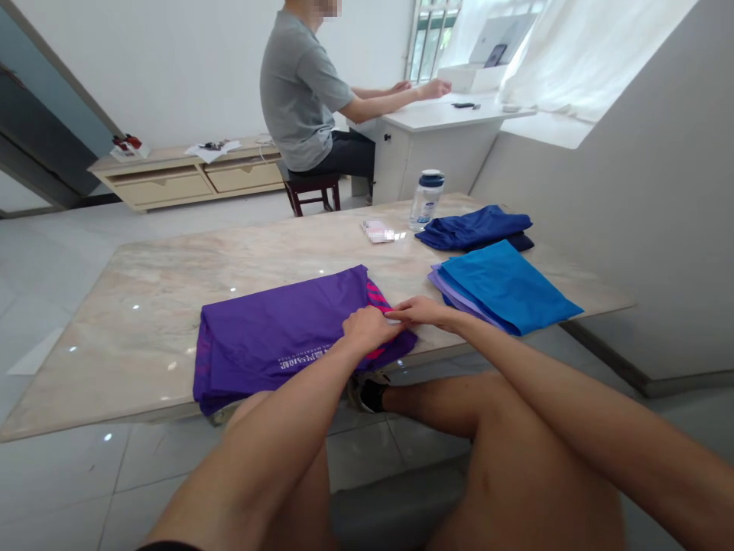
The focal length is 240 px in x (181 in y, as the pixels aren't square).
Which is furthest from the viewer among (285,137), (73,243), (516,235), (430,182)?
(73,243)

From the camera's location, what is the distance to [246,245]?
74.7 centimetres

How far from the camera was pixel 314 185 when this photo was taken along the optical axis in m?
1.221

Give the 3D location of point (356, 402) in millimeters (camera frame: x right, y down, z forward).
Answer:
(-32, 487, 683)

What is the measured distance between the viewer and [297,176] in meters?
1.185

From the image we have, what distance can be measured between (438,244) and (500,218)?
0.194 m

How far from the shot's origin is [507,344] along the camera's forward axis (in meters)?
0.338

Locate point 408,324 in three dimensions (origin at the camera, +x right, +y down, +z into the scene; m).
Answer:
(0.083, 0.135, 0.511)

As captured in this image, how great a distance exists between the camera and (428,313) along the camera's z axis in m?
0.428

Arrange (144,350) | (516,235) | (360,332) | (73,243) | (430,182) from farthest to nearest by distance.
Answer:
(73,243)
(516,235)
(430,182)
(144,350)
(360,332)

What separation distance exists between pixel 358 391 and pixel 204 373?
16.41 inches

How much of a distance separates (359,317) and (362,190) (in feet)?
5.210

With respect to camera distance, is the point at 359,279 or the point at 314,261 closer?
the point at 359,279

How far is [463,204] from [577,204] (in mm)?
337

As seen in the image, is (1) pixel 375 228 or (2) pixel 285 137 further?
(2) pixel 285 137

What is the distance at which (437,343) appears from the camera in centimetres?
51.5

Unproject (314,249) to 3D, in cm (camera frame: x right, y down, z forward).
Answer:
(-16.9, -10.9, 73.6)

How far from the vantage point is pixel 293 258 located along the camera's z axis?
27.55 inches

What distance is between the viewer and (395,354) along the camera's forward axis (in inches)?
18.85

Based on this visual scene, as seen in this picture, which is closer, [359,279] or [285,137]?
[359,279]

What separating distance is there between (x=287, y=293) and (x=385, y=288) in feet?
0.836

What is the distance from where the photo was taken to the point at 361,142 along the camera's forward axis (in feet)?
3.982

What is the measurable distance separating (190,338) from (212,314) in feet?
0.262
